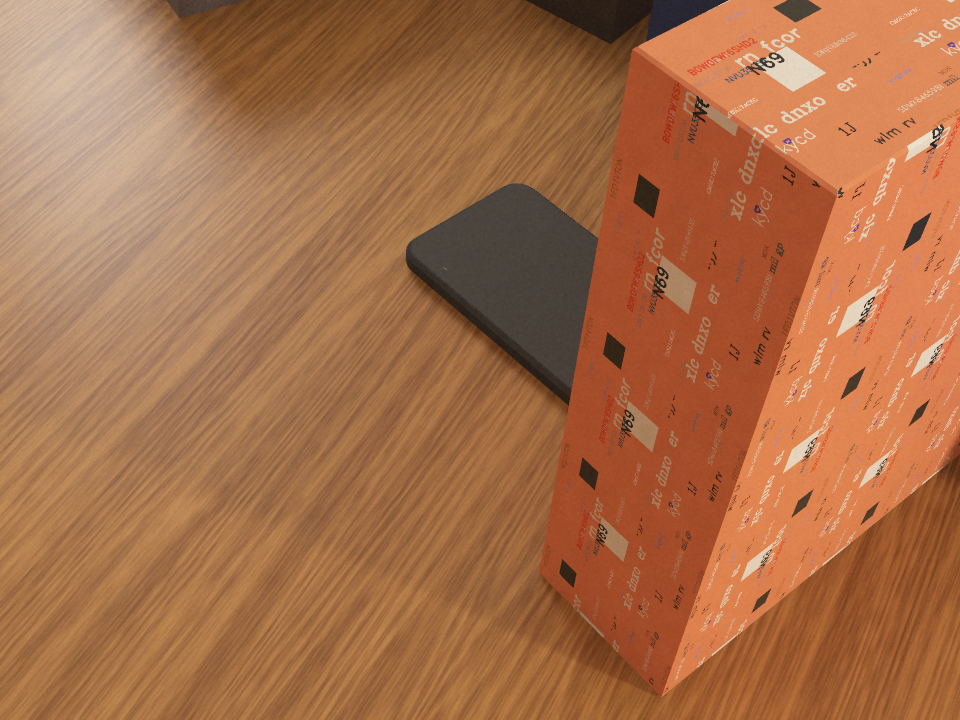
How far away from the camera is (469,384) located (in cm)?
52.6

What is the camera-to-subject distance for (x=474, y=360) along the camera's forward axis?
1.753 feet

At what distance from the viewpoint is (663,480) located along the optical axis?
0.38m

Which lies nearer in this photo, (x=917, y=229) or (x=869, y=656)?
(x=917, y=229)

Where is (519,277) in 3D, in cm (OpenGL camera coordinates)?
(1.6, 3.3, -55.3)

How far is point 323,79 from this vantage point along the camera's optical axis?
0.64 m

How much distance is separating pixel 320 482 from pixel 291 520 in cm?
1.9

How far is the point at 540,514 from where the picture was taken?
1.606 feet

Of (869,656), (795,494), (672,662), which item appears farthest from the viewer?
(869,656)

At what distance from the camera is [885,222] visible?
0.31 meters

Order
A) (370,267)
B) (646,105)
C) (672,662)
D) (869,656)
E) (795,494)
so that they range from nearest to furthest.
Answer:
1. (646,105)
2. (795,494)
3. (672,662)
4. (869,656)
5. (370,267)

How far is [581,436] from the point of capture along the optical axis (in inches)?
15.98

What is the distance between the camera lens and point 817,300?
1.016ft

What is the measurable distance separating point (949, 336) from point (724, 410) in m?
0.10

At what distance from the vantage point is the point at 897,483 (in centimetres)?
47.9

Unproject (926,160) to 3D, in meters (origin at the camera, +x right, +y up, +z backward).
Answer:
(0.097, 0.043, -0.300)

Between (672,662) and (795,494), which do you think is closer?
(795,494)

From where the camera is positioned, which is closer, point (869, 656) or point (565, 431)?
point (565, 431)

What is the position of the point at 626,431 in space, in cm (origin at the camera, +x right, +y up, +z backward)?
(4.1, -2.0, -38.5)

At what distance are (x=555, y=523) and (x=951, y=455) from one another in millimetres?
164

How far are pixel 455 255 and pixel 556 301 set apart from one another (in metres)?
0.05

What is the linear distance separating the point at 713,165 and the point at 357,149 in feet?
1.07

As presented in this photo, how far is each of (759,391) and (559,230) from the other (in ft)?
0.83
